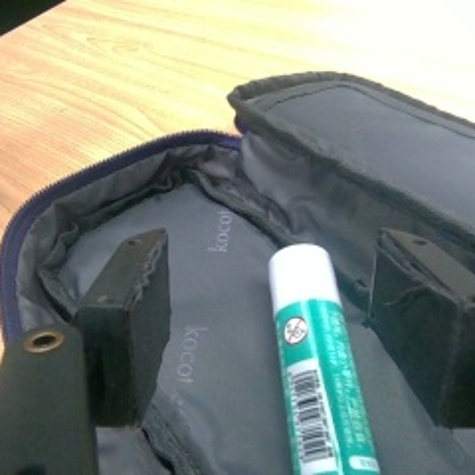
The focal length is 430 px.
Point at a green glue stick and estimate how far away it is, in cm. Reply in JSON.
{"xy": [333, 450], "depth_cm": 12.1}
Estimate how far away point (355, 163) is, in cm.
17.8
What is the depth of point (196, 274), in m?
0.19
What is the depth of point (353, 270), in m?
0.18
